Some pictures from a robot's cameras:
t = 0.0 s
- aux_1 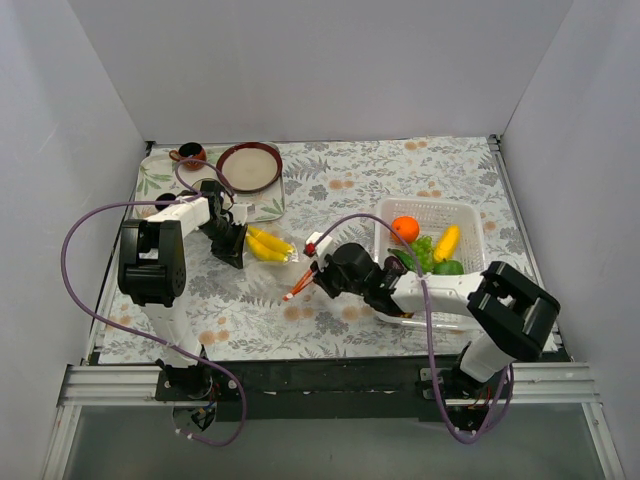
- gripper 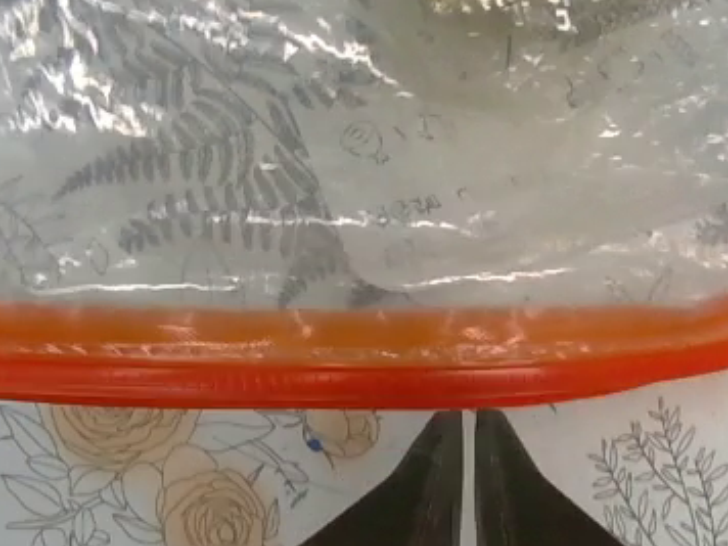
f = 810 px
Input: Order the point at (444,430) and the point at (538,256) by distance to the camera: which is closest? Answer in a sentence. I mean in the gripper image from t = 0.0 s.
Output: Of the point at (444,430) and the point at (538,256), the one in front from the camera's view is the point at (444,430).
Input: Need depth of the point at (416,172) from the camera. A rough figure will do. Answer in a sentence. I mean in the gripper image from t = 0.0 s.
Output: The distance from the camera to the point at (416,172) comes out to 21 cm.
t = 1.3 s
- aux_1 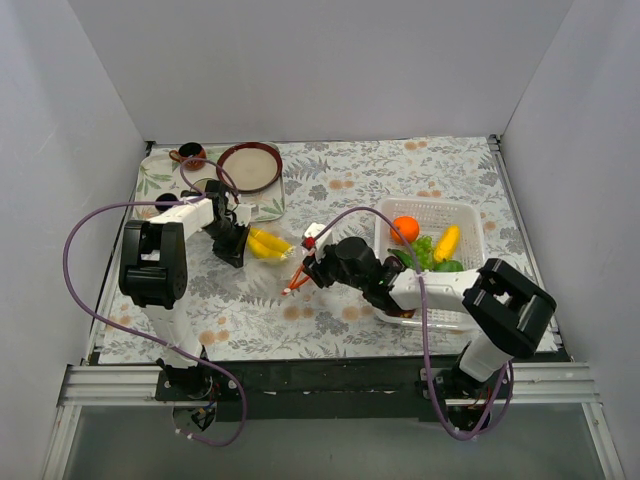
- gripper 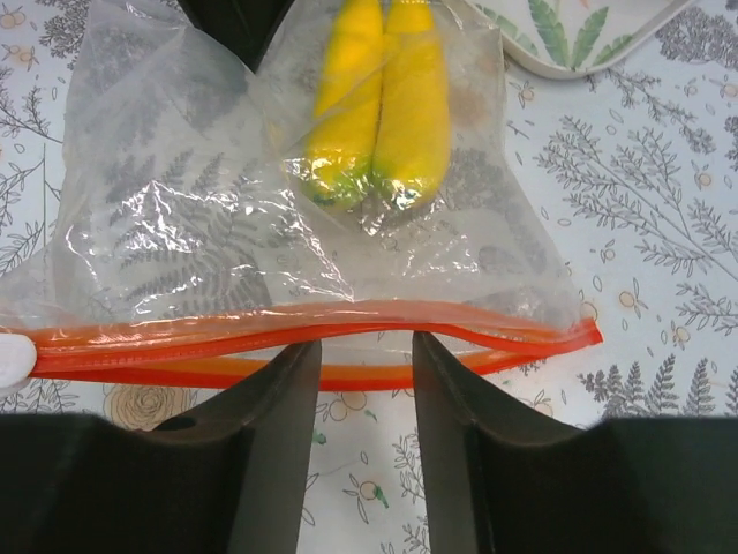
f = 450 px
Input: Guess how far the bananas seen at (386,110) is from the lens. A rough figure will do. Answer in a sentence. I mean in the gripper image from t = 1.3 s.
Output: The image puts the bananas seen at (386,110) at a depth of 24 cm.
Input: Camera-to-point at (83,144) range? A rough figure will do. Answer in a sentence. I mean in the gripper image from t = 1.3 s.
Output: The camera is separated from the point at (83,144) by 25 cm.
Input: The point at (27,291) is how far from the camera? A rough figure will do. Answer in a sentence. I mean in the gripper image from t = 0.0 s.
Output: In camera coordinates, the point at (27,291) has a depth of 22 cm.
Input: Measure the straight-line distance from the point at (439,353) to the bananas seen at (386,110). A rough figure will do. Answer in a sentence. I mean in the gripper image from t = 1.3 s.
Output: The vector from the point at (439,353) to the bananas seen at (386,110) has a length of 17 cm.
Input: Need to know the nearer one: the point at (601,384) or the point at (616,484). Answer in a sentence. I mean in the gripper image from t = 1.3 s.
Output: Between the point at (601,384) and the point at (616,484), the one more in the foreground is the point at (616,484).
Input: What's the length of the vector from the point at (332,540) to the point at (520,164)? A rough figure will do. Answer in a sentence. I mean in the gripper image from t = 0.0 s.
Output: The real-world distance between the point at (332,540) and the point at (520,164) is approximately 14 cm.
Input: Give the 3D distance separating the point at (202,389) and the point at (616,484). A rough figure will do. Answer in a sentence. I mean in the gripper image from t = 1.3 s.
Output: The Euclidean distance from the point at (202,389) to the point at (616,484) measures 22 cm.
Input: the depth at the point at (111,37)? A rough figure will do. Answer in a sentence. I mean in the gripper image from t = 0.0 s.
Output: In camera coordinates, the point at (111,37) has a depth of 23 cm.
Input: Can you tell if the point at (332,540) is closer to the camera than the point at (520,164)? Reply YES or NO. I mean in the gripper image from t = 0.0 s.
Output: YES
